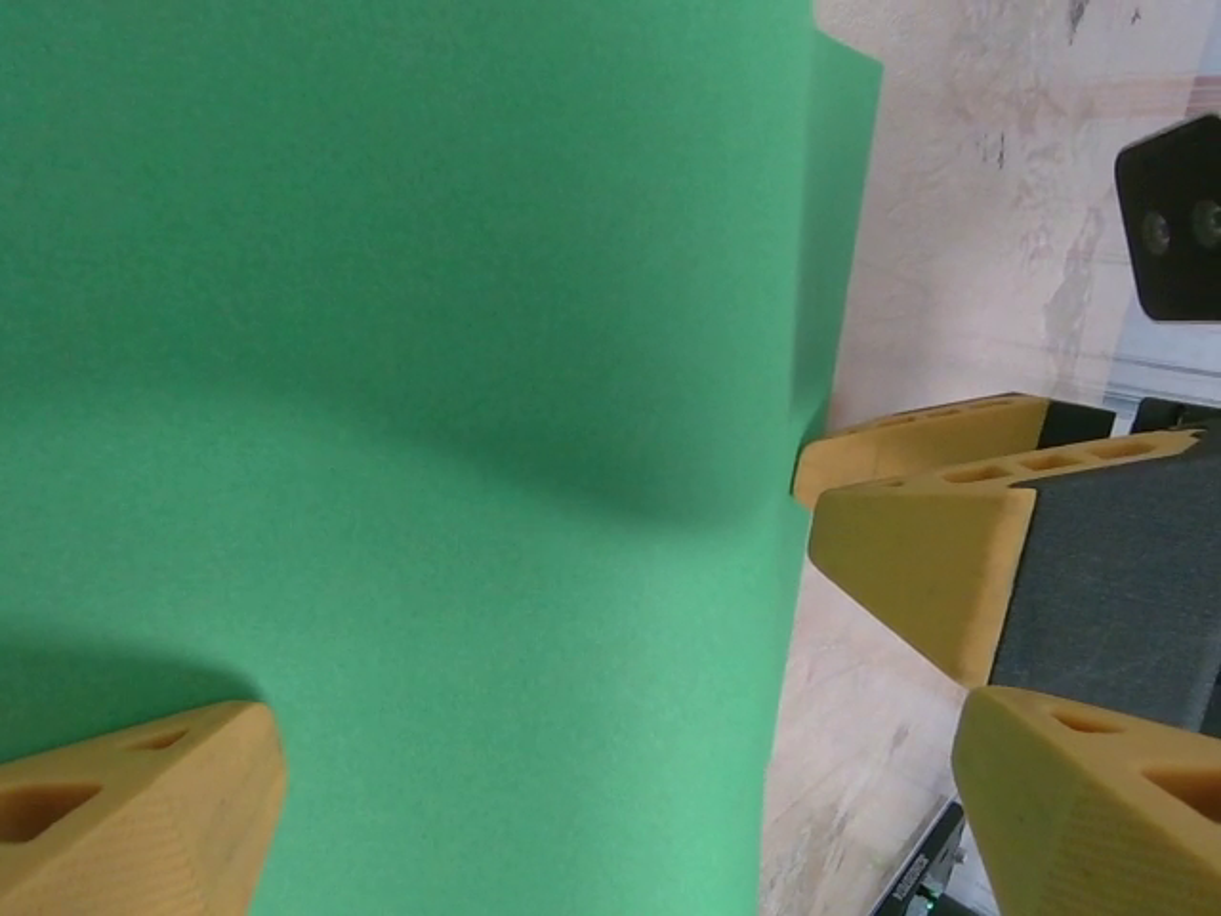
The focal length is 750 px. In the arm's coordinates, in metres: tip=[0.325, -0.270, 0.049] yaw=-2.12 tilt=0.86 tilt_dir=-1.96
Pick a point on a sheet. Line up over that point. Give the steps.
Sheet: at (401, 420)
Where the gripper would land: (450, 631)
Error right in the image ≈ -0.005 m
Error up in the image ≈ 0.035 m
Image right, in the arm's axes = (cos(yaw), sin(yaw)) = (cos(-2.12), sin(-2.12)) = (-0.522, -0.853)
Image up, in the arm's axes = (-sin(yaw), cos(yaw)) = (0.853, -0.522)
Move = error right × image right + error up × image up = -0.005 × (-0.522, -0.853) + 0.035 × (0.853, -0.522) = (0.032, -0.014) m
Target = tip + move = (0.325, -0.270) + (0.032, -0.014) = (0.357, -0.284) m
Length of the move = √(0.032² + (-0.014)²) = 0.035 m
Lined up before the move (within 0.02 m)? 0.035 ≥ 0.02, so no
